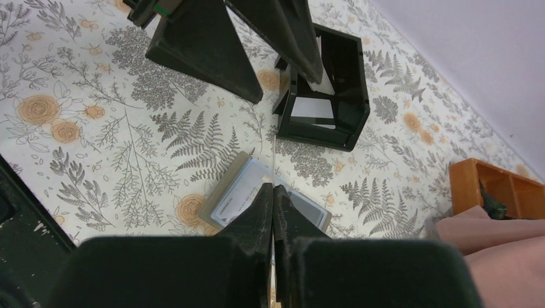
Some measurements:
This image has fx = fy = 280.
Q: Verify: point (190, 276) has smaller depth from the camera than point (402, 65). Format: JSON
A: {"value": true}
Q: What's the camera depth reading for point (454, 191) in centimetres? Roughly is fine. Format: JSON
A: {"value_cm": 49}
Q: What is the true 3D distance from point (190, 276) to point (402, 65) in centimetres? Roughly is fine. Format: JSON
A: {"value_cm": 65}
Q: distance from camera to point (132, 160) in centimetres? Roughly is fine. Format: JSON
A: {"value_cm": 34}
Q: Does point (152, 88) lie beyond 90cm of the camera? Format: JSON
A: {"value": false}
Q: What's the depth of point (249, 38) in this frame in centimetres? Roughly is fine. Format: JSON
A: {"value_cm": 47}
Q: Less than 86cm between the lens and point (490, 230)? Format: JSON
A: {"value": true}
